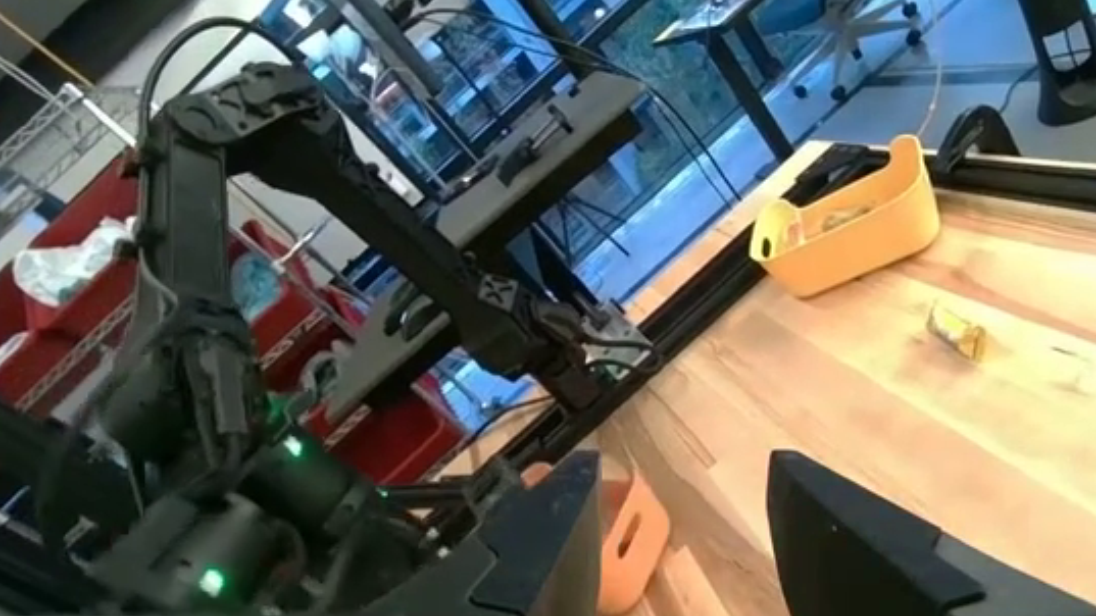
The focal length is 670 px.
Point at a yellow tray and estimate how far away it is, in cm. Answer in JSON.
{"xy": [825, 241], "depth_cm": 54.3}
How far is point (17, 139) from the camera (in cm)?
208.0
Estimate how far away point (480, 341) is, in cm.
61.0
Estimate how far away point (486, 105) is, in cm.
337.8
